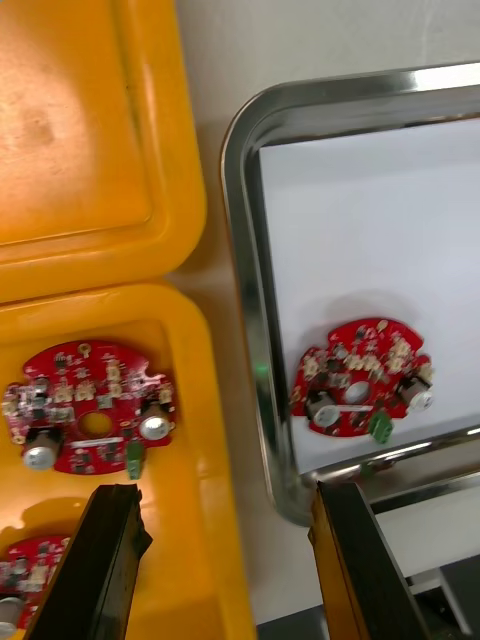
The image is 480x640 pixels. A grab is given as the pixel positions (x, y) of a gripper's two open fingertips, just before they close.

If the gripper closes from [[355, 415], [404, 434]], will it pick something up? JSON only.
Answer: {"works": true}

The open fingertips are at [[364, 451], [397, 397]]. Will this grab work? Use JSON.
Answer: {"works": false, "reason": "blocked"}

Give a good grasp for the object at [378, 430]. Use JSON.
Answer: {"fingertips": [[361, 422], [397, 431]]}

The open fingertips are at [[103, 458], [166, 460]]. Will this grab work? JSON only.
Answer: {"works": true}

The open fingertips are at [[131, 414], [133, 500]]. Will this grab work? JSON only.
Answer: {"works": false, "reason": "blocked"}

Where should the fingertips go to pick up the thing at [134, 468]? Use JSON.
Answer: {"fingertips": [[107, 461], [165, 456]]}

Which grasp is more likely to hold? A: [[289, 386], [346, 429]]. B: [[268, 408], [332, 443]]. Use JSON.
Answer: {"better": "A", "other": "slips"}

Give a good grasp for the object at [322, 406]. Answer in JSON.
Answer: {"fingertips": [[293, 425], [346, 389]]}

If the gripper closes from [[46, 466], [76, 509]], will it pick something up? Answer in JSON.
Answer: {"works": false, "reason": "misses"}

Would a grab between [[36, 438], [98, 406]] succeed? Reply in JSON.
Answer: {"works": false, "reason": "finger_hits_object"}

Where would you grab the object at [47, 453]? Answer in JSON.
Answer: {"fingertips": [[6, 436], [80, 453]]}

